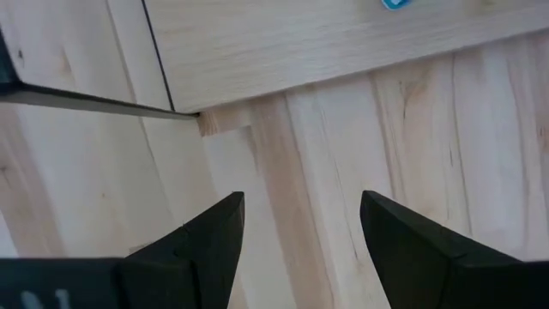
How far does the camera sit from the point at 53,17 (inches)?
9 in
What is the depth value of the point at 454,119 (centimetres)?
26 cm
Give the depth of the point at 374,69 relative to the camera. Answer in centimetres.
20 cm
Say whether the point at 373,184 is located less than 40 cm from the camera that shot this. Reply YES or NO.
YES
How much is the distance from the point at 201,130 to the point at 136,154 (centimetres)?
6 cm
